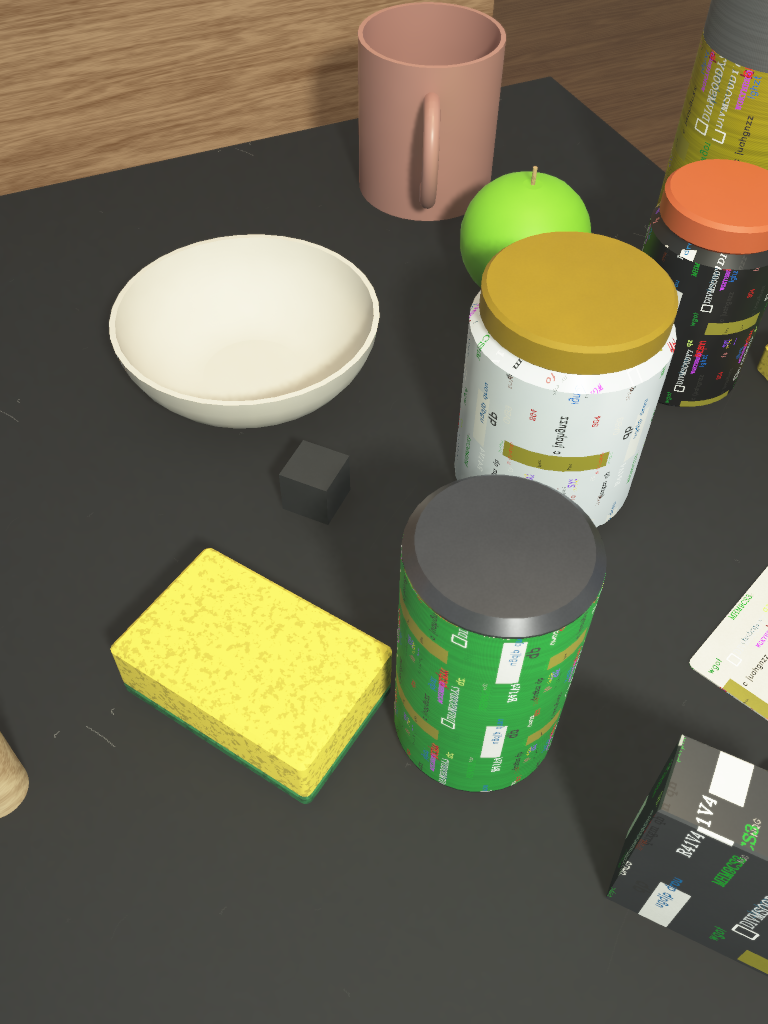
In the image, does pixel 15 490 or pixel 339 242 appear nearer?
pixel 15 490

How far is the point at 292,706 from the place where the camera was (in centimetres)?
36.1

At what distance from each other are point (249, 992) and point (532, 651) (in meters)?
0.159

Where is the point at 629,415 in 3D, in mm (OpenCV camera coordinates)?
(103, -41, 396)

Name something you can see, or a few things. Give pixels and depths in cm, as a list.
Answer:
- jar [566,365]: 37.3 cm
- can [491,626]: 28.3 cm

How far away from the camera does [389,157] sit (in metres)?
0.602

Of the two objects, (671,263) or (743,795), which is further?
(671,263)

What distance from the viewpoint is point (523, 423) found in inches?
15.72

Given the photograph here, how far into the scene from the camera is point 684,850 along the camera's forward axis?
295 mm

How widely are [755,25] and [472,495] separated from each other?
0.956ft

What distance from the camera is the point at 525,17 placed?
2365 millimetres

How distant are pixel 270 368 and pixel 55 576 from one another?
167 mm

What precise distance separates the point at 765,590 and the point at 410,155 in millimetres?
345

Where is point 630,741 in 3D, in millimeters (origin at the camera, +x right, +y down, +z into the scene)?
(102, 95, 389)

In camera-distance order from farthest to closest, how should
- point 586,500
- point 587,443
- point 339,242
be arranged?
point 339,242
point 586,500
point 587,443

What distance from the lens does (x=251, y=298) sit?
1.804 feet

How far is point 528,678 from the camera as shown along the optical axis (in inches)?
11.94

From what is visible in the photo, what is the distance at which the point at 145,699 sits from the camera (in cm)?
39.4
